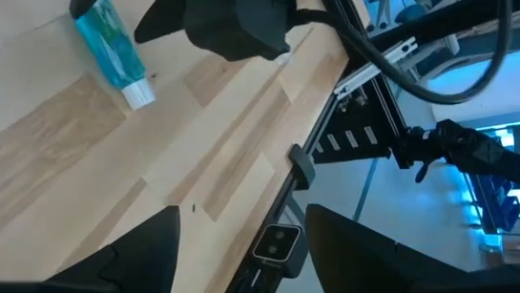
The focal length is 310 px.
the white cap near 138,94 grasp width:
0.022 m.
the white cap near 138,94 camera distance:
0.250 m.
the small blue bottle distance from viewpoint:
0.234 m.
